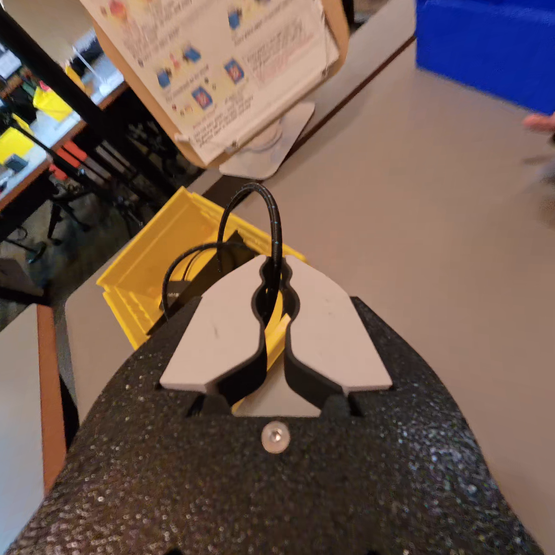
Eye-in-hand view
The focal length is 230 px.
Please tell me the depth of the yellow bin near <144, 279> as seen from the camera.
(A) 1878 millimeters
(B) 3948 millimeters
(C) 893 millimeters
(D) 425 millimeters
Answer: D
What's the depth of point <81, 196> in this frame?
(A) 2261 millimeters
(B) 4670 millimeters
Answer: A
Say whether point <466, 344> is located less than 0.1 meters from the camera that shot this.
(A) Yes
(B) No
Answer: B
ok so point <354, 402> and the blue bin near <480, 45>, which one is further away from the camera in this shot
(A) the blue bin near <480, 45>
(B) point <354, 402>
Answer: A
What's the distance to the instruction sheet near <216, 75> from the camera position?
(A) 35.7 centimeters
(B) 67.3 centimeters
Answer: A
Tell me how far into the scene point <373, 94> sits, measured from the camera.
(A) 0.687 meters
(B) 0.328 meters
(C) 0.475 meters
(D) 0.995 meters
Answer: C
